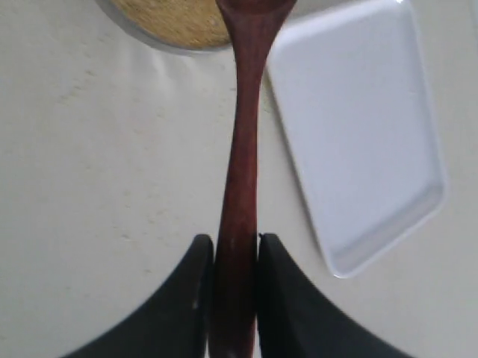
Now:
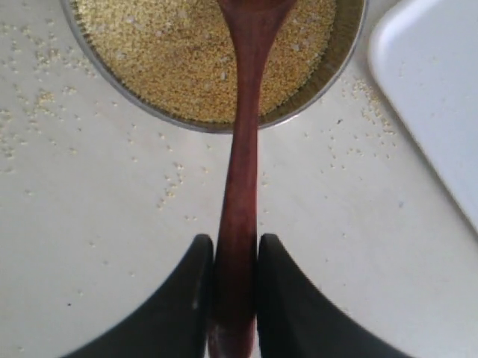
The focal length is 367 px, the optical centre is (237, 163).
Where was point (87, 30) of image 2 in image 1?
out of view
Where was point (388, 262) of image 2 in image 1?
hidden
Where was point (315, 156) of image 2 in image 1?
[206, 109]
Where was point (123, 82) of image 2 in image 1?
out of view
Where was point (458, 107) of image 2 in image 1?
[316, 112]
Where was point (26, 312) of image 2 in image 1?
out of view
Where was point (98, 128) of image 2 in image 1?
[23, 12]
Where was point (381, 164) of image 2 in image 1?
hidden
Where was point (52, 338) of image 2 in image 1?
out of view
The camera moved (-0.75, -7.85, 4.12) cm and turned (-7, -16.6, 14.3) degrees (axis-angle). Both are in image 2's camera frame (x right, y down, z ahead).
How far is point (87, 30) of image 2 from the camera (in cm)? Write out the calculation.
Match in image 1: out of view, so can't triangulate
Estimated depth ≈ 16.1 cm
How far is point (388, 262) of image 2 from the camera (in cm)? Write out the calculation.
Match in image 1: hidden, so can't triangulate
Estimated depth ≈ 26.9 cm
